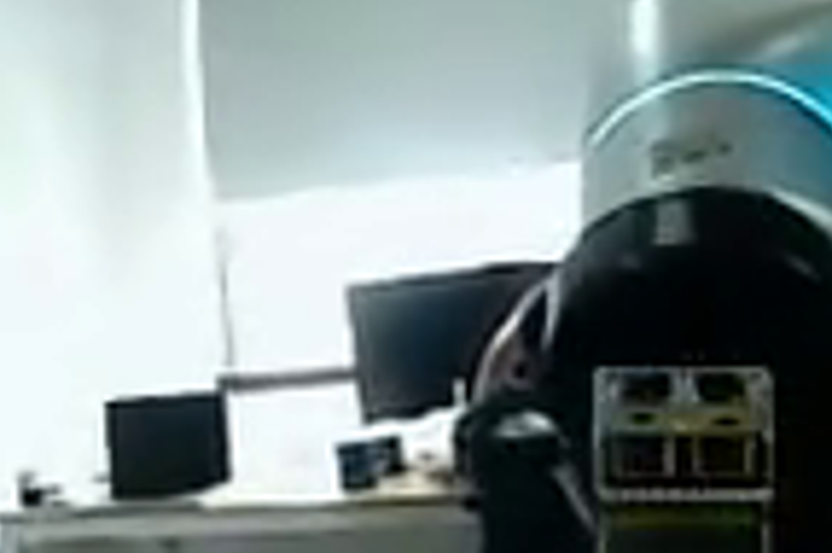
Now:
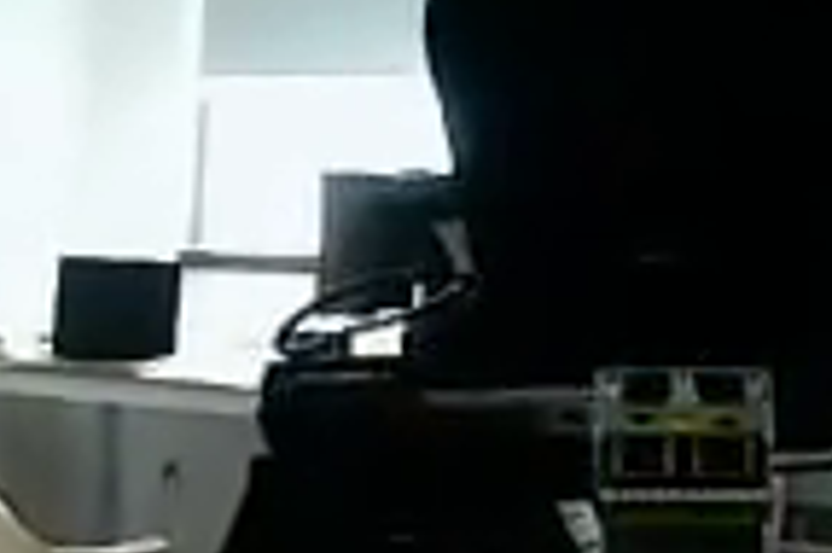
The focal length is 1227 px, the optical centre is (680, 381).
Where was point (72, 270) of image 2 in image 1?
[119, 413]
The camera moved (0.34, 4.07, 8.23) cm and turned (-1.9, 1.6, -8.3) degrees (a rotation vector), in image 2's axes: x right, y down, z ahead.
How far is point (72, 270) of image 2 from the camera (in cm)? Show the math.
Same point in image 1: (119, 413)
Lens distortion: too large to triangulate
Depth: about 244.1 cm
